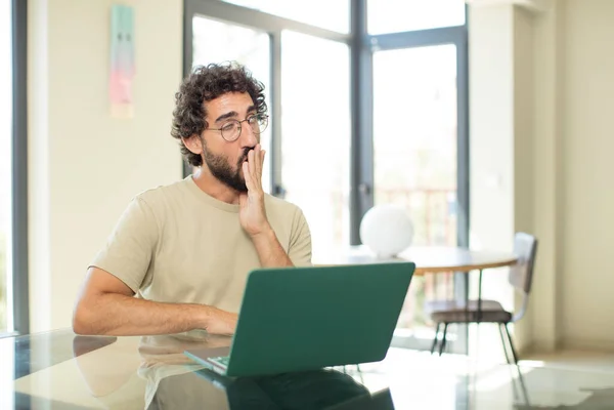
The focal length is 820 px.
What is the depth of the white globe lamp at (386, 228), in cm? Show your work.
Edge pixels: (359, 231), (414, 231)
Physical span ≈ 26.7 cm
Span in the image = 414 - 359 = 55 px
Depth = focal length · physical span / span in the image = 820 · 26.7 / 55 = 398.1 cm
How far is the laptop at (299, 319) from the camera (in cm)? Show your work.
Edge pixels: (184, 352), (392, 339)
Physical span ≈ 33.5 cm
Span in the image = √((392 - 184)² + (352 - 339)²) = 208 px
Depth = focal length · physical span / span in the image = 820 · 33.5 / 208 = 132.1 cm
